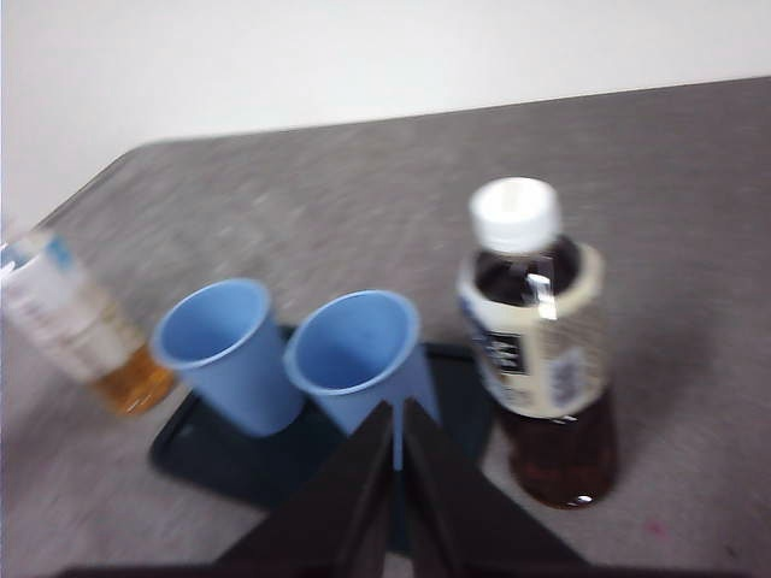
**Question:** Would you mind estimating how wide the blue cup at (x=218, y=337) is? Roughly is fine.
**Answer:** ~7 cm

**Question:** Longest side of the blue cup at (x=218, y=337) — how long? Roughly is fine.
**Answer:** ~12 cm

**Question:** What's the dark tea bottle's width? Roughly is fine.
**Answer:** ~6 cm

**Question:** Which one is closer up, the dark tea bottle or the blue cup at (x=218, y=337)?
**Answer:** the dark tea bottle

